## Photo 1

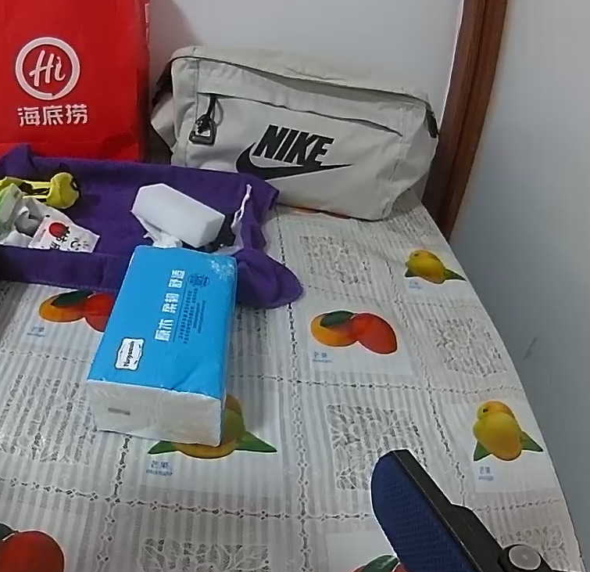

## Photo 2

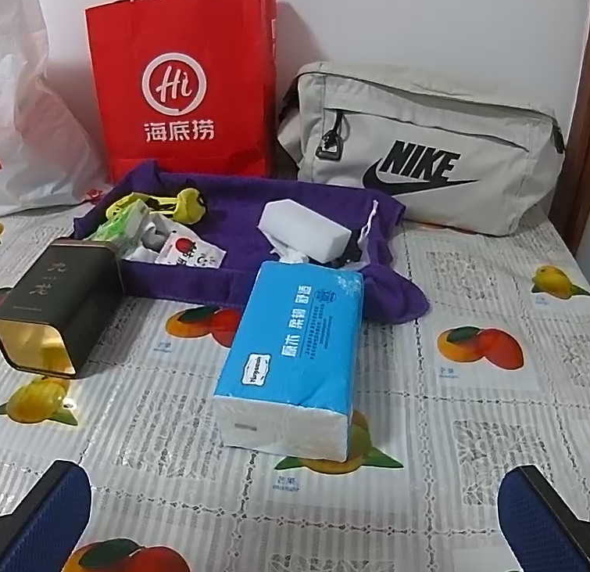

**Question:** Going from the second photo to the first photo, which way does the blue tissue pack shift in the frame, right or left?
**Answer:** Left

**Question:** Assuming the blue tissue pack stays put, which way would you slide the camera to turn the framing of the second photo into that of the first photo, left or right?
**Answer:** Right

